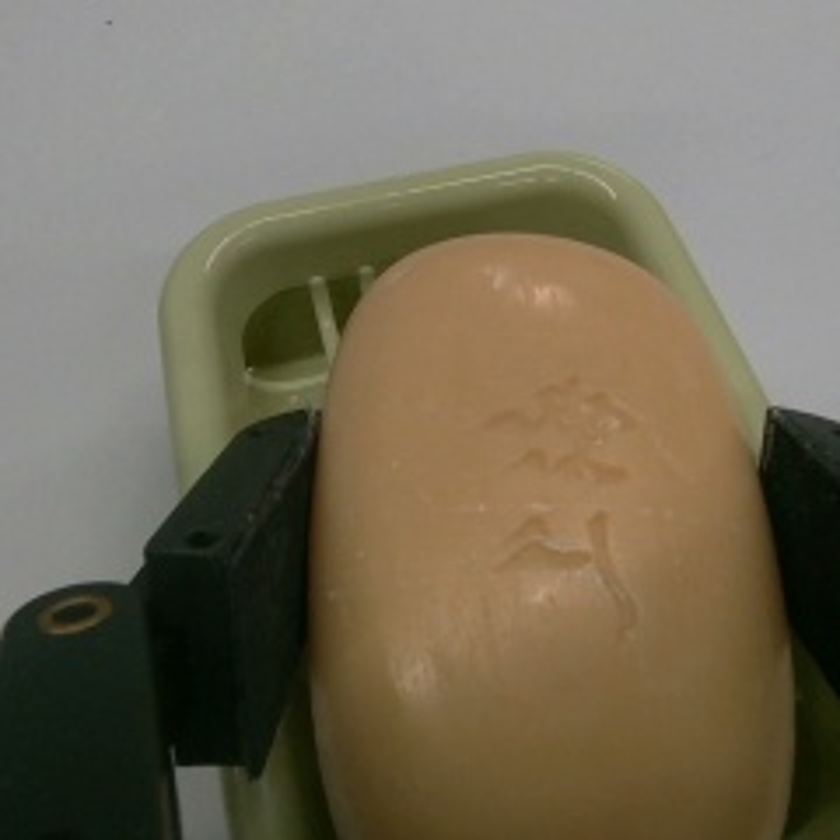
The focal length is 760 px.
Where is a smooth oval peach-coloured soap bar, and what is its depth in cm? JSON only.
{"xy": [551, 656], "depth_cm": 7.3}
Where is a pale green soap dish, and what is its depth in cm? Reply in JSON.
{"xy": [274, 271], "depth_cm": 12.9}
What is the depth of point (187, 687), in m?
0.07
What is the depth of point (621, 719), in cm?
7.2
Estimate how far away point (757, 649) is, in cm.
7.9
